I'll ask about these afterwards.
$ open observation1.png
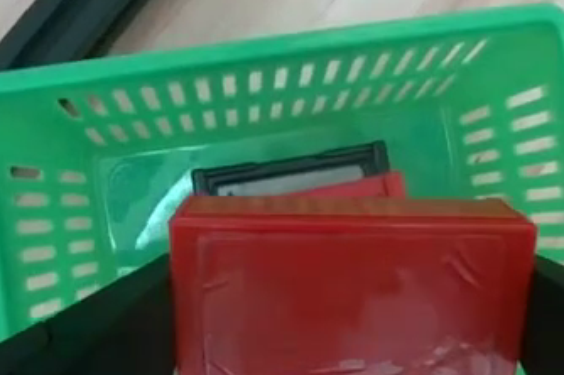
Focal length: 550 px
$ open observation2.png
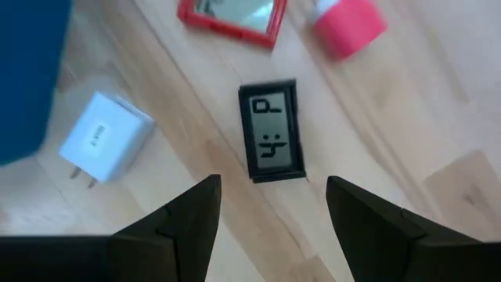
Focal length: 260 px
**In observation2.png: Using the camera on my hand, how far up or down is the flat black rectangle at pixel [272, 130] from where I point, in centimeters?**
Up 0.8 cm

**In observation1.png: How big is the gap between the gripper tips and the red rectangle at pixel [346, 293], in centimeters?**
1.7 cm

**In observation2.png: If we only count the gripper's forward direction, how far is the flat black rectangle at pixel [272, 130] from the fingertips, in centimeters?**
5.3 cm

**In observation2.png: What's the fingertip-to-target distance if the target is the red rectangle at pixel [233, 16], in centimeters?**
11.5 cm

